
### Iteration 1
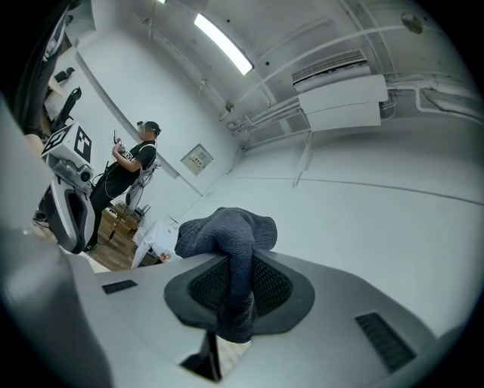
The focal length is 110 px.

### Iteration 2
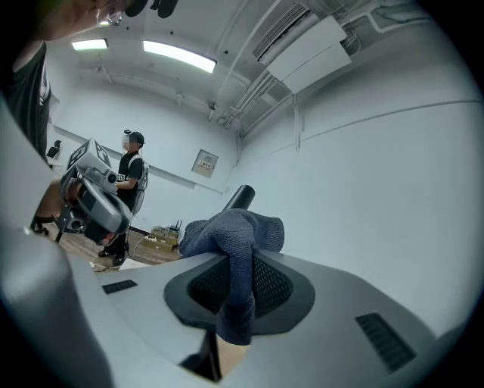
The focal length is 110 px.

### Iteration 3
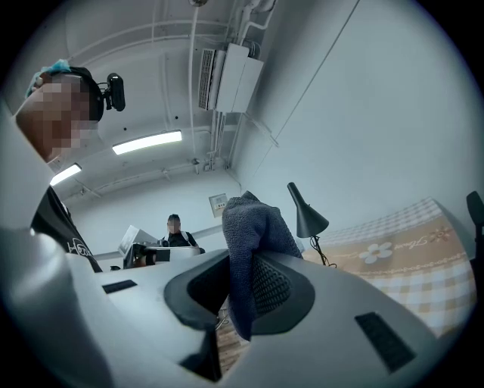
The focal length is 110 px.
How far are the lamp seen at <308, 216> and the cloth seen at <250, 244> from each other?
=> ~0.42 metres
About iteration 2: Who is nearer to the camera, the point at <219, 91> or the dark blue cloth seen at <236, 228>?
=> The dark blue cloth seen at <236, 228> is in front.
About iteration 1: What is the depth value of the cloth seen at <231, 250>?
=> Close to 0.09 metres.
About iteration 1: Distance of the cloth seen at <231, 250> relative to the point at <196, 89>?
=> It comes to 3.28 metres.
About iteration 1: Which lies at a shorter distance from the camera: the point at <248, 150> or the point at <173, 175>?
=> the point at <173, 175>
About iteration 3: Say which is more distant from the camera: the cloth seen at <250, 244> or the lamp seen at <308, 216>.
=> The lamp is more distant.
